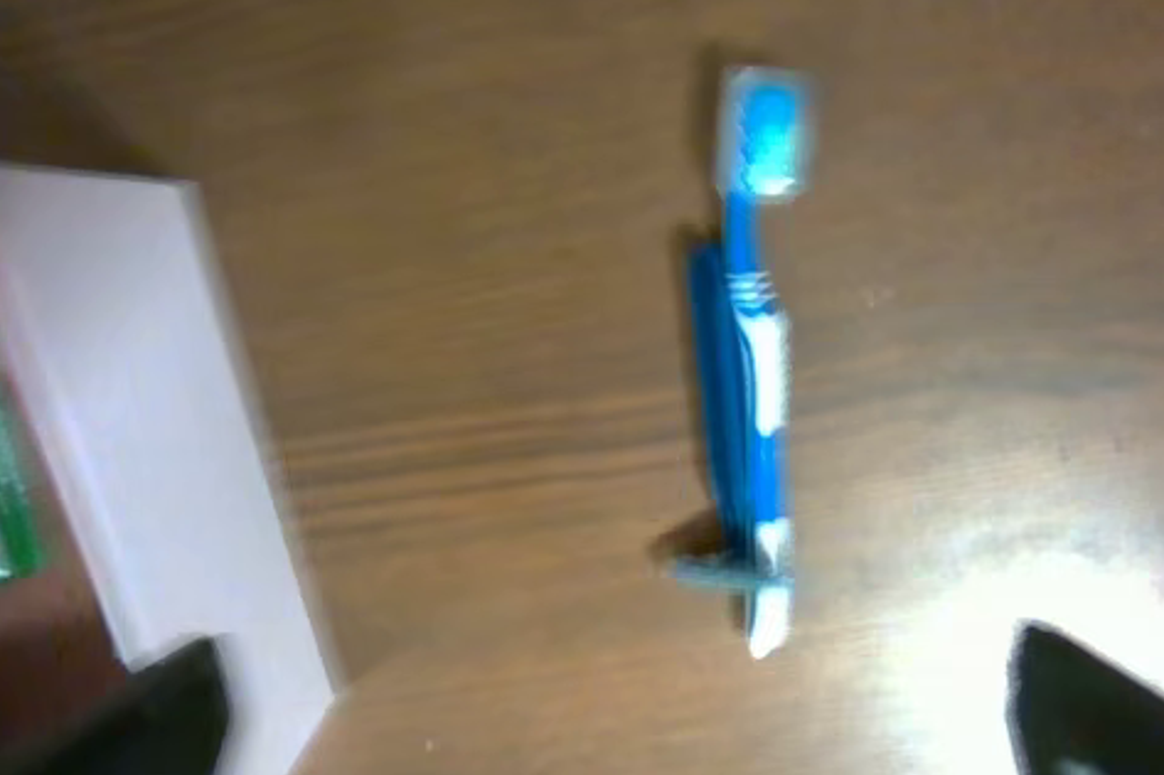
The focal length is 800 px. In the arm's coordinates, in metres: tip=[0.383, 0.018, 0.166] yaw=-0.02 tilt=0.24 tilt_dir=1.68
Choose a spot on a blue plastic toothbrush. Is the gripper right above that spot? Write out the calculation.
Blue plastic toothbrush: pixel (737, 316)
Going straight down, the gripper lands at: (609, 396)
Offset right in the picture: about 0.039 m
Offset up in the picture: about 0.028 m
Picture right, in the arm's axes = (cos(yaw), sin(yaw)) = (cos(-0.02), sin(-0.02)) = (1.000, -0.020)
Picture up, in the arm's axes = (-sin(yaw), cos(yaw)) = (0.020, 1.000)
Move = offset right * picture right + offset up * picture up = 0.039 * (1.000, -0.020) + 0.028 * (0.020, 1.000) = (0.040, 0.027) m
Target = tip + move = (0.383, 0.018) + (0.040, 0.027) = (0.423, 0.045) m
Length of the move = sqrt(0.040^2 + 0.027^2) = 0.048 m
Lined up (within 0.02 m)? 0.048 >= 0.02, so no
